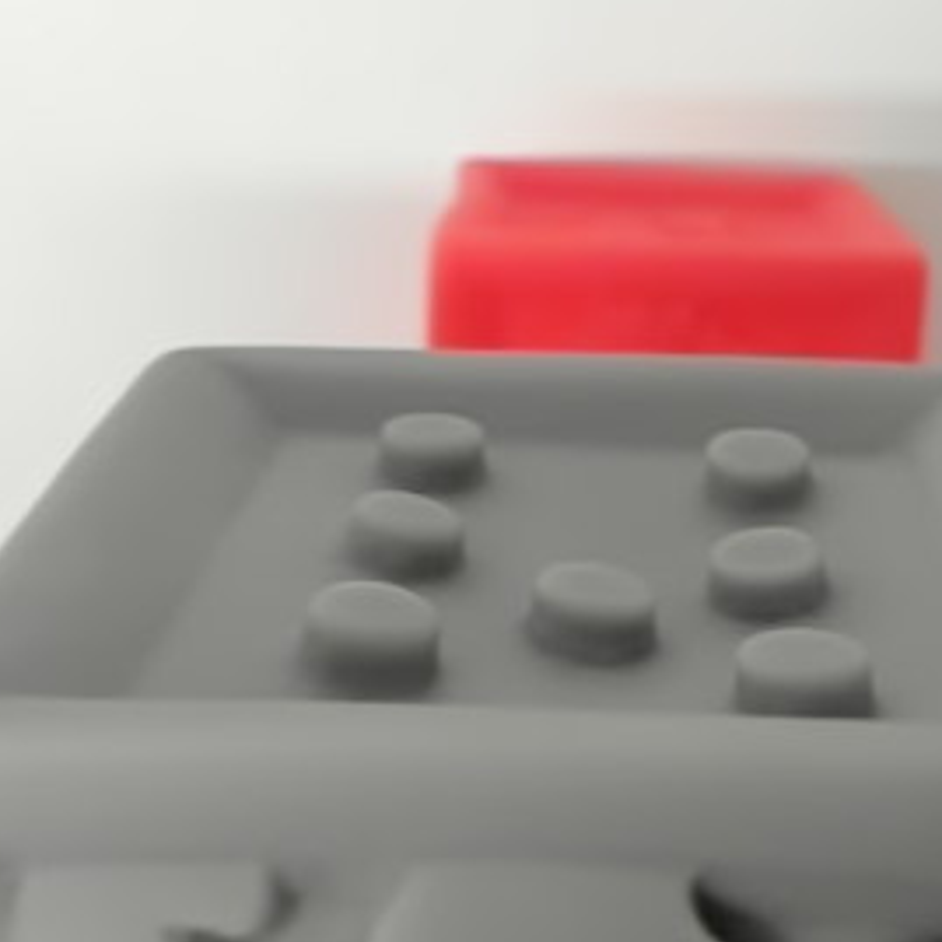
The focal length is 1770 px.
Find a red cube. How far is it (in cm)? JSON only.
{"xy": [726, 260], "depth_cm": 18.9}
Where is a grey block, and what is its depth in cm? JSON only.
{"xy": [719, 828], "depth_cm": 7.0}
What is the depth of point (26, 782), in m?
0.070
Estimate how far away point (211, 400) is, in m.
0.103
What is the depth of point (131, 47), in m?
0.232
